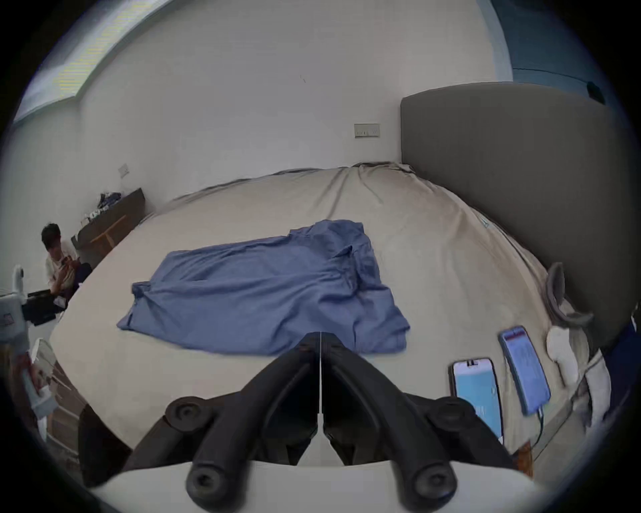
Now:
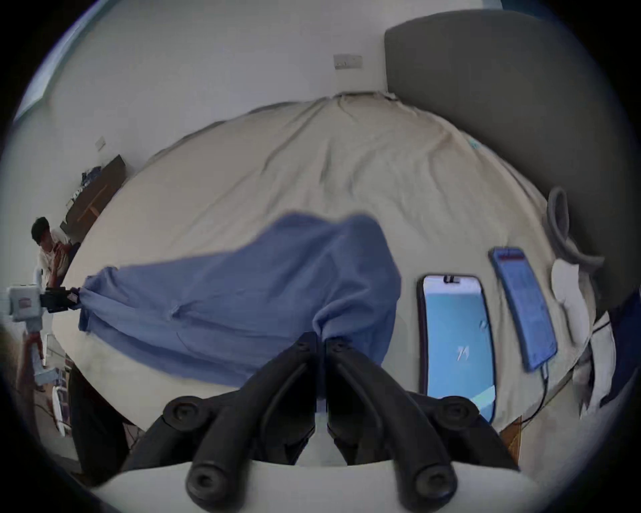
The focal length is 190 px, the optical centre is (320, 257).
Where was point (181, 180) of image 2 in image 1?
[215, 243]
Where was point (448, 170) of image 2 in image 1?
[466, 259]
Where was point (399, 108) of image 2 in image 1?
[415, 182]
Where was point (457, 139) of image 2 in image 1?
[470, 219]
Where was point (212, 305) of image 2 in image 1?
hidden
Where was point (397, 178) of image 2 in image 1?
[428, 274]
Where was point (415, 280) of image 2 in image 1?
[446, 366]
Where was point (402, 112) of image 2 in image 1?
[418, 187]
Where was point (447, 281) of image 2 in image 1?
[469, 364]
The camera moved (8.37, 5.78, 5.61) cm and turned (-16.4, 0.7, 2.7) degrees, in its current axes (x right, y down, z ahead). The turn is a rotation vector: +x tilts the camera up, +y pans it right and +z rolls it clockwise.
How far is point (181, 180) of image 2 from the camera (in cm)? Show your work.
Match in image 1: (215, 243)
Lens distortion: too large to triangulate
Depth ≈ 44.9 cm
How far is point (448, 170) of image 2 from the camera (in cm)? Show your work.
Match in image 1: (466, 259)
Lens distortion: too large to triangulate
Depth ≈ 29.4 cm
